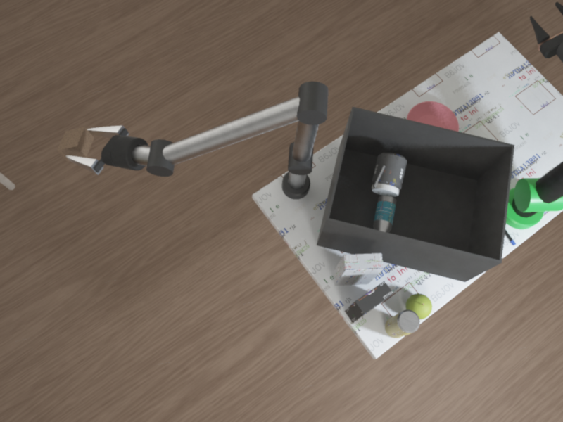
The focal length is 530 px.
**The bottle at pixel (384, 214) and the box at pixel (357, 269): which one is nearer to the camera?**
the box

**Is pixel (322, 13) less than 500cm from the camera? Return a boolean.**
true

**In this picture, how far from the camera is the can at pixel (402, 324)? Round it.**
around 121cm

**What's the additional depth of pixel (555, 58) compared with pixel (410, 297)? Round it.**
around 109cm

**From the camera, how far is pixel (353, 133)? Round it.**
around 141cm

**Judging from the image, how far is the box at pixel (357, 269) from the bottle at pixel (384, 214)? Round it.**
around 24cm

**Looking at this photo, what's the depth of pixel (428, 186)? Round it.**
around 147cm

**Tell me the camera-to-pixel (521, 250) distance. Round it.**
around 211cm

